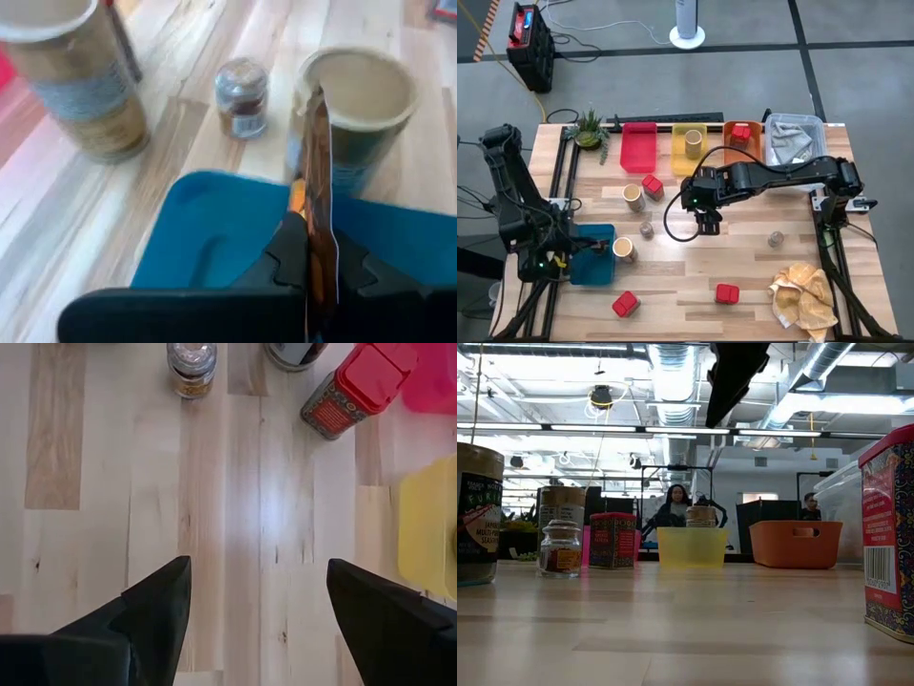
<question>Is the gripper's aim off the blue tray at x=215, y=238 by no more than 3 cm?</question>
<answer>no</answer>
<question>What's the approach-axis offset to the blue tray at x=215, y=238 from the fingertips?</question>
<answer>around 8.4 cm</answer>
